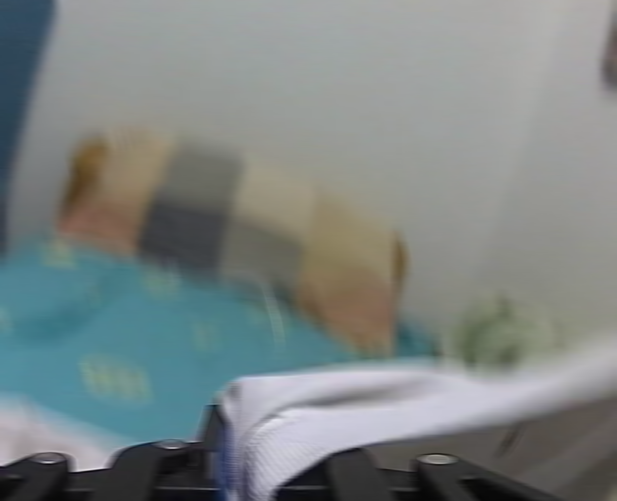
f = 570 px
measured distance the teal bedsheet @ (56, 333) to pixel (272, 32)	3.3 ft
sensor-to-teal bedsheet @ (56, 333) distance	2.1 ft
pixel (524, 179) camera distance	4.9 ft
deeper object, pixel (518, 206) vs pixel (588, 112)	pixel (518, 206)
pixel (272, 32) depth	4.5 ft
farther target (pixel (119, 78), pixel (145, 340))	pixel (119, 78)
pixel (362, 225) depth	4.4 ft
